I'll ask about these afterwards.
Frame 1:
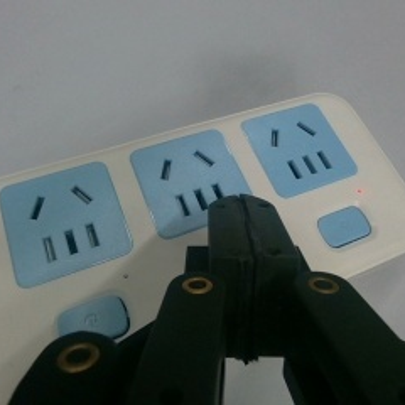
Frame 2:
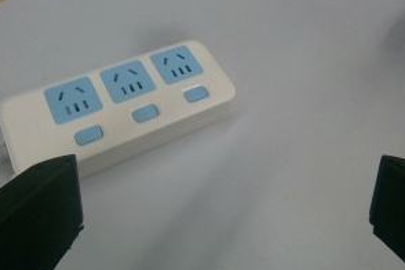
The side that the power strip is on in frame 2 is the left.
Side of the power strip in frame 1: left.
